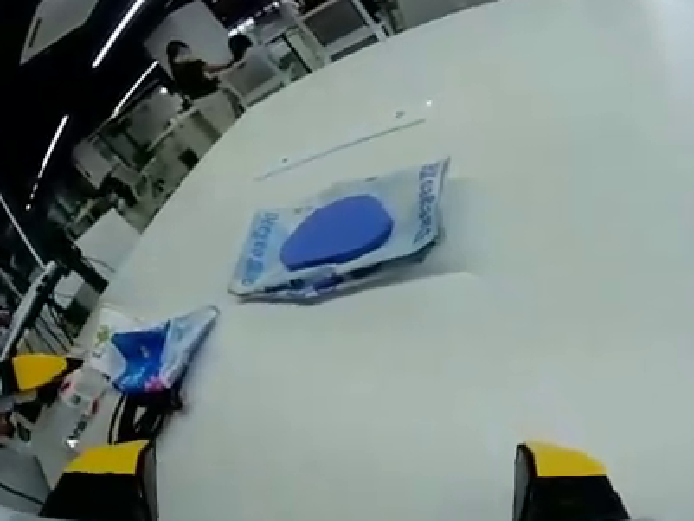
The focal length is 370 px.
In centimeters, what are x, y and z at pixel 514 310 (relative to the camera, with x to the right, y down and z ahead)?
(9.6, 2.7, 19.2)

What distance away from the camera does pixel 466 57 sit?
48.8 centimetres

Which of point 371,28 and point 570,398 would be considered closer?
point 570,398

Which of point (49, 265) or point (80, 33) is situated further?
point (80, 33)

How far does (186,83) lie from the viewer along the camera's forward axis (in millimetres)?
3224

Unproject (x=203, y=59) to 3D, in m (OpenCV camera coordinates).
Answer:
(-1.484, -2.170, 3.250)

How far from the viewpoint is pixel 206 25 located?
154.30 inches

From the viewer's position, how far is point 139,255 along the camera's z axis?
715 millimetres

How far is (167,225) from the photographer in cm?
72.5

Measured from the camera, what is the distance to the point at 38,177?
12.917 feet

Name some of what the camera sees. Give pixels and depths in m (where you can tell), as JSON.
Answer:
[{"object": "tissue pack", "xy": [161, 348]}, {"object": "pouch", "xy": [343, 236], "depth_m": 0.303}]

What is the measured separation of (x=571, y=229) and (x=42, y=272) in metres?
0.877

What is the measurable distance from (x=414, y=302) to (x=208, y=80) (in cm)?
381.4

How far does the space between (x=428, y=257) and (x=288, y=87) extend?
3.277 ft

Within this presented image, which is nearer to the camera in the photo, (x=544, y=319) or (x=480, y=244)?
(x=544, y=319)

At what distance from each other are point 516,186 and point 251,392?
0.839 ft

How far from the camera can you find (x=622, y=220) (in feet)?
0.603

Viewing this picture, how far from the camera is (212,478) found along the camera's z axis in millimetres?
216
